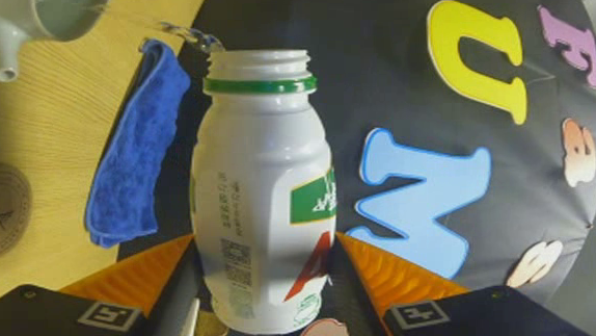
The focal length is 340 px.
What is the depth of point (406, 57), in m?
0.58
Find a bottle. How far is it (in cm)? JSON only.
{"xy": [263, 175], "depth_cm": 10.5}
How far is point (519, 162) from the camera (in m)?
0.53
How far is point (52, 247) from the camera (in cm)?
25.0
